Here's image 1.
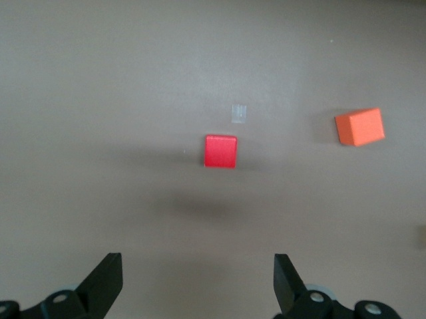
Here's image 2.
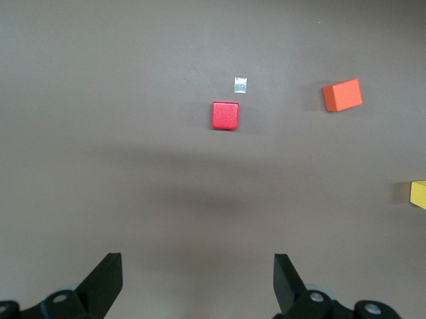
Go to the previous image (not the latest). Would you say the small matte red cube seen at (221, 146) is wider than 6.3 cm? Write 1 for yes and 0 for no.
0

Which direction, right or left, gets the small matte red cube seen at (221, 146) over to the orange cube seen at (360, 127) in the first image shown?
right

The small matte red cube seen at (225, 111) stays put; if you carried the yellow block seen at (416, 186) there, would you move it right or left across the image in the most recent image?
left

